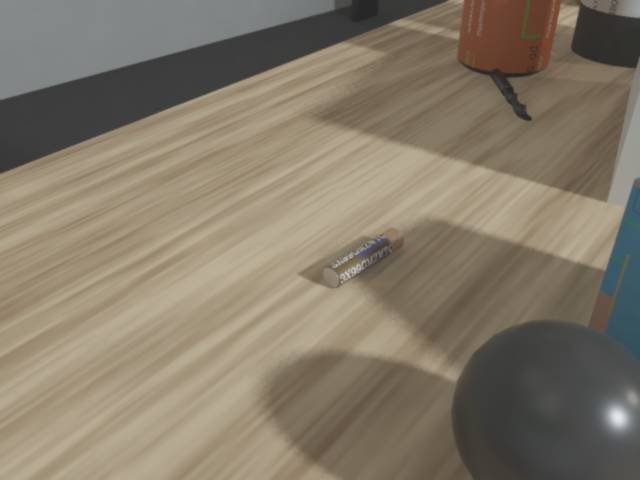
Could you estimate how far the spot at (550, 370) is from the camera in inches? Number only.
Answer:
6.2
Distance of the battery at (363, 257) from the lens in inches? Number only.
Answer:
10.9
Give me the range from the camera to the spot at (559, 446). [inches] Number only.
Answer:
6.0
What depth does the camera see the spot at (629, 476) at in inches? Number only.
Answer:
6.0
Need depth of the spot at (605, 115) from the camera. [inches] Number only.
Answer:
17.1
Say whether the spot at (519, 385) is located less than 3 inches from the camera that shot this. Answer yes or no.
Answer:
No.
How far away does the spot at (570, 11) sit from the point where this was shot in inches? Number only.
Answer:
26.3
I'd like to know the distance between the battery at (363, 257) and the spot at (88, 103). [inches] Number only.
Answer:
91.9
